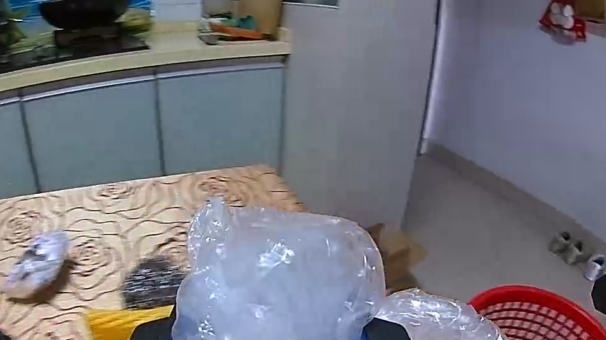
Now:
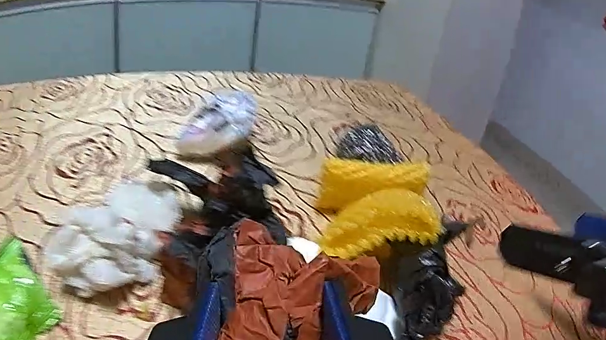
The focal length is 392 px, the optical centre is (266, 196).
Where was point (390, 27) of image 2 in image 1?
[297, 81]
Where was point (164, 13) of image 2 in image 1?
[67, 106]
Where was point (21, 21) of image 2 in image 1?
out of view
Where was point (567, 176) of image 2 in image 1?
[523, 189]
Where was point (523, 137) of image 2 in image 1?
[474, 156]
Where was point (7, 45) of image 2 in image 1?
out of view
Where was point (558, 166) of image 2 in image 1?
[513, 180]
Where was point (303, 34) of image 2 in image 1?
[207, 104]
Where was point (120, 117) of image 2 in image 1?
out of view
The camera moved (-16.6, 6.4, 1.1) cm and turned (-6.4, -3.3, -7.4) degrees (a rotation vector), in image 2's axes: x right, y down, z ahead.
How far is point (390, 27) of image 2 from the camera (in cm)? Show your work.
Match in image 1: (297, 81)
Lens distortion: too large to triangulate
Estimated depth ≈ 102.9 cm
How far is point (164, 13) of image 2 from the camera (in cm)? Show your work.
Match in image 1: (67, 106)
Lens distortion: too large to triangulate
Estimated depth ≈ 87.2 cm
